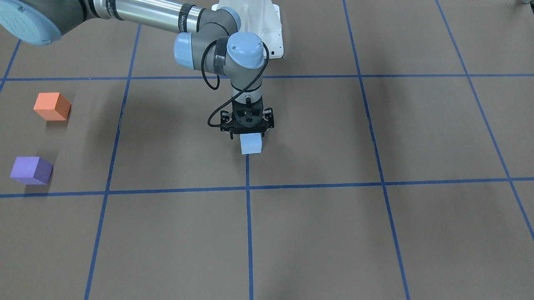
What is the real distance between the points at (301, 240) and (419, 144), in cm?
49.4
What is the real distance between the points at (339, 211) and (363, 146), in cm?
23.2
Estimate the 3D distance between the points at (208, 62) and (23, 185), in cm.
65.0
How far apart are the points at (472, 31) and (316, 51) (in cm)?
64.2
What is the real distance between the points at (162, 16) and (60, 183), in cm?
54.4
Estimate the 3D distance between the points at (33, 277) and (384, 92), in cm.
115.2
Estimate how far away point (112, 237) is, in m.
0.760
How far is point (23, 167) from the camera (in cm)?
76.4
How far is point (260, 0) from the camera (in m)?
0.924
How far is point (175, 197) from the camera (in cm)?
81.4
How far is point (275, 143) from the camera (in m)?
0.894
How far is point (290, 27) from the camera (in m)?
1.108
